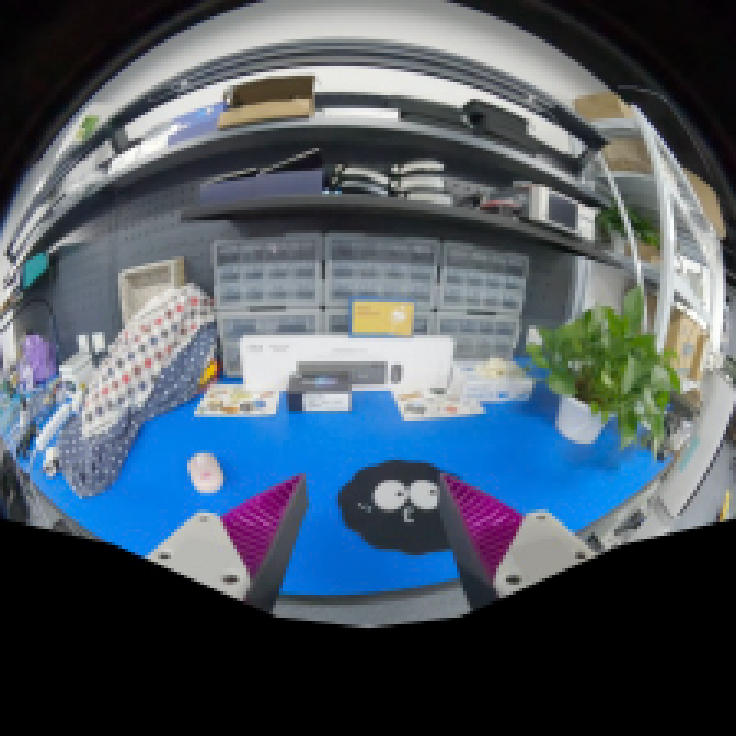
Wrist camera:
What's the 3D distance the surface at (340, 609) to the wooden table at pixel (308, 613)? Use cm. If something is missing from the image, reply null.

null

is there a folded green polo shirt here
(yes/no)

no

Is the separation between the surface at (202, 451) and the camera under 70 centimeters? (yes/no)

yes

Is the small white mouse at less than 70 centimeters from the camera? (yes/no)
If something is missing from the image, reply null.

yes

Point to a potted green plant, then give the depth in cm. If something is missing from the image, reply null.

(612, 369), 40.8 centimeters

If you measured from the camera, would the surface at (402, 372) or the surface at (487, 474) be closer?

the surface at (487, 474)

